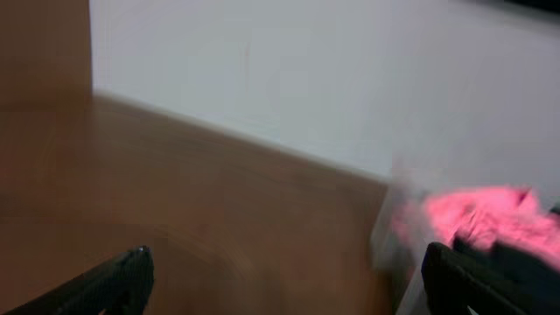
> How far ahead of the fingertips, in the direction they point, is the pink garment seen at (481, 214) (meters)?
About 0.184 m along the axis.
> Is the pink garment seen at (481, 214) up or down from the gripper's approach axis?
The gripper should go down.
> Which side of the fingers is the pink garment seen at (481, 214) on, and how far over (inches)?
Approximately 8.9 in to the right.
